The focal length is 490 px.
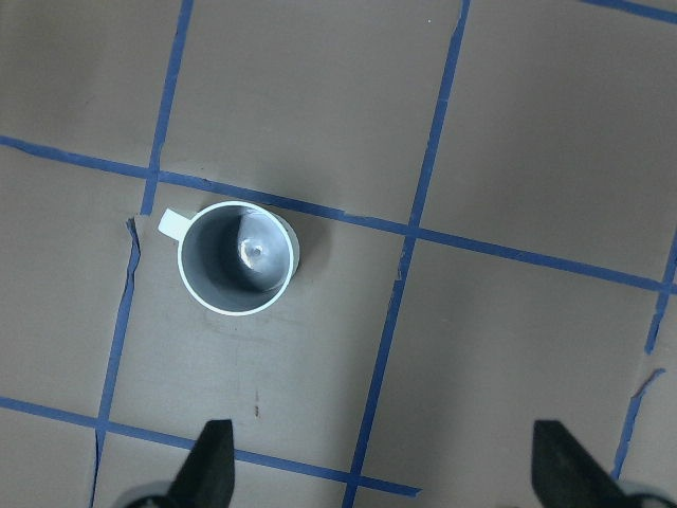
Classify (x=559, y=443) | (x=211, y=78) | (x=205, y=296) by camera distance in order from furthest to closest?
(x=211, y=78), (x=205, y=296), (x=559, y=443)

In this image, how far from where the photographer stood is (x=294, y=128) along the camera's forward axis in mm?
442

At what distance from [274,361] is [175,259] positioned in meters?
0.131

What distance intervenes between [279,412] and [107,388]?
0.531ft

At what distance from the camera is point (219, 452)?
0.427ft

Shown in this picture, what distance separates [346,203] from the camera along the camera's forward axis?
1.464 ft

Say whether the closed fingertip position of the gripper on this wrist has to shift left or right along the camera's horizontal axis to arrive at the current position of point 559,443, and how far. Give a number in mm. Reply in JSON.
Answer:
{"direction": "right", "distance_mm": 45}

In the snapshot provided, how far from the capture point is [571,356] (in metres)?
0.456

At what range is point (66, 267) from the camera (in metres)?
0.449

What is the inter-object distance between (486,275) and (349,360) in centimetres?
14.8

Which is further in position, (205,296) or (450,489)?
(450,489)

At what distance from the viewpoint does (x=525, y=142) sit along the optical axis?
0.443 meters

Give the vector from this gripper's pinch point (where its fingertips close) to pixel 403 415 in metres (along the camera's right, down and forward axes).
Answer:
(0.046, 0.092, 0.299)

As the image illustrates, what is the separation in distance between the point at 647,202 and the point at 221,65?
15.97 inches

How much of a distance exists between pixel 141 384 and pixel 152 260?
0.116m

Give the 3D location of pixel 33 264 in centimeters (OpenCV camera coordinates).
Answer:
(-28.2, 0.7, 44.9)

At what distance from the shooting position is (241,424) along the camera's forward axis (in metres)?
0.459

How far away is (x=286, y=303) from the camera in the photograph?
452 mm

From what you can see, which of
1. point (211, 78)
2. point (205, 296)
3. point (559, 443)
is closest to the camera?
point (559, 443)

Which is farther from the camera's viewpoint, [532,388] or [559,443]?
[532,388]

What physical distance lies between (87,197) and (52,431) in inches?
8.73

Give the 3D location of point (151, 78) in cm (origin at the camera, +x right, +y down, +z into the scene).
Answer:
(-16.9, -15.8, 43.8)

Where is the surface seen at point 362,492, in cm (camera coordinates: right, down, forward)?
(2.0, 22.4, 46.3)

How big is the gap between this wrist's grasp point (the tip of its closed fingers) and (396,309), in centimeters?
29.5

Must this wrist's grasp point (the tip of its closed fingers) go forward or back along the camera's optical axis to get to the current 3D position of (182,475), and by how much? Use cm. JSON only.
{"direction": "back", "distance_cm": 4.6}

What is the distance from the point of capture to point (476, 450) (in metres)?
0.461

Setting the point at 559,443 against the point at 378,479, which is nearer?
the point at 559,443
